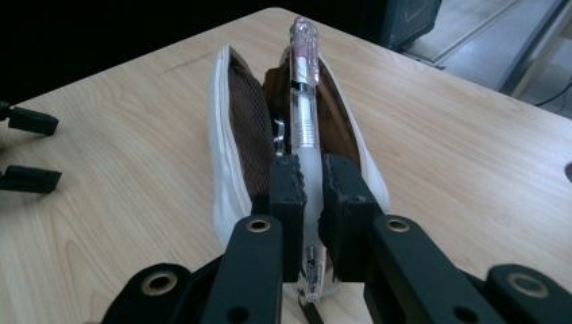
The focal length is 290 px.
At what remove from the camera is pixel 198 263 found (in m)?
0.23

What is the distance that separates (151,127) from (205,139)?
0.07 meters

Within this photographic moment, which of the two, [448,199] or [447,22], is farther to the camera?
[447,22]

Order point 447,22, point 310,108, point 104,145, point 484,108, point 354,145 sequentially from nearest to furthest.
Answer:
1. point 310,108
2. point 354,145
3. point 104,145
4. point 484,108
5. point 447,22

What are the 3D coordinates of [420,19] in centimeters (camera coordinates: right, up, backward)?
(75.0, 79.1, -162.2)

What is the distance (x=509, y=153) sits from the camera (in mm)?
302

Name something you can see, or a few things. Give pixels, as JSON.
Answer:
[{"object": "clear pen", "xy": [304, 115]}]

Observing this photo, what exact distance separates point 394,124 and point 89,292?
32.9 cm

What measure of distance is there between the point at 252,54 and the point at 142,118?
0.20 metres

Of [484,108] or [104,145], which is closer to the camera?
[104,145]

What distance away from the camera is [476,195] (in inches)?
10.57

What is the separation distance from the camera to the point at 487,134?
0.32 meters

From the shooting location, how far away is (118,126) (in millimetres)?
349

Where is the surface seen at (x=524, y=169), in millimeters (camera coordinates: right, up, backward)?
(236, -8, -287)

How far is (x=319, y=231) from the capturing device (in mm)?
93

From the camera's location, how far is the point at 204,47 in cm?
47.7

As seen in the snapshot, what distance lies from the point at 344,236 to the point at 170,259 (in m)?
0.20

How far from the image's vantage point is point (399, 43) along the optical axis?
1.61m
